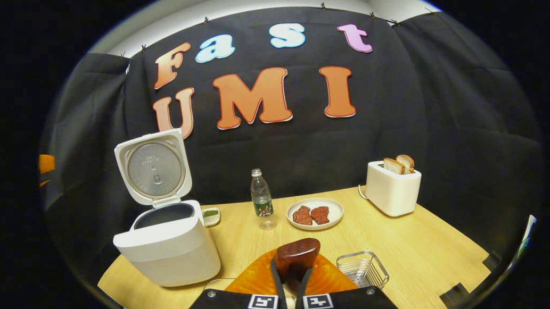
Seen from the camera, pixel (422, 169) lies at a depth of 0.740 m.
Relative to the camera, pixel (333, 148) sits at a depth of 0.794 m.
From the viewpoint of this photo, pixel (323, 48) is 0.701 m away.
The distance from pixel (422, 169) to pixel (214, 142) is 1.193 m.
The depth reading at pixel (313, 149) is 0.801 m.
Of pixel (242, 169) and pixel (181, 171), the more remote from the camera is pixel (242, 169).
